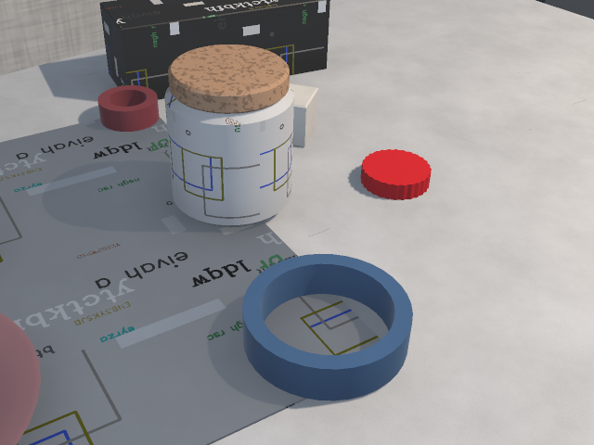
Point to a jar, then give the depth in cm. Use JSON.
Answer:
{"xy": [230, 133], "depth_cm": 47.1}

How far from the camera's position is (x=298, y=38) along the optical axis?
711mm

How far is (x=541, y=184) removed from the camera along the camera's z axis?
1.902 ft

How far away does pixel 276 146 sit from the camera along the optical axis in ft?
1.61

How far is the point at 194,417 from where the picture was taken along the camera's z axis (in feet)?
1.26

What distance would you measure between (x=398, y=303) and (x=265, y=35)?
14.07 inches

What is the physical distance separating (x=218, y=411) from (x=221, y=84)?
201mm

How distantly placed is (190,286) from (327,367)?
0.405ft

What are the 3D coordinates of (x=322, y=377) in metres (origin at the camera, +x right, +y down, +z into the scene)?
(0.013, 0.080, 0.386)

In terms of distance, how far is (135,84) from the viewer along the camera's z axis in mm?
661

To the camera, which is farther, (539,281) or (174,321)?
(539,281)

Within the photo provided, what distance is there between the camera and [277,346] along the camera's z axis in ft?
1.29

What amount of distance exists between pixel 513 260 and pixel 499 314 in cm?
5.8

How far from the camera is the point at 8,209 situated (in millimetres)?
531

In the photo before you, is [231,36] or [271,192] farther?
[231,36]

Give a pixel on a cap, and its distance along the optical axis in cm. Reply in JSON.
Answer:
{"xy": [395, 174], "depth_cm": 56.1}

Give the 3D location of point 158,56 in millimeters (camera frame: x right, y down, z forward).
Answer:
(-122, -146, 656)

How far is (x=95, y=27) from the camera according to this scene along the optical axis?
1.01 meters

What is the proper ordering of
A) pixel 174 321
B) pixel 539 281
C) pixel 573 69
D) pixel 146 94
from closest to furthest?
pixel 174 321, pixel 539 281, pixel 146 94, pixel 573 69
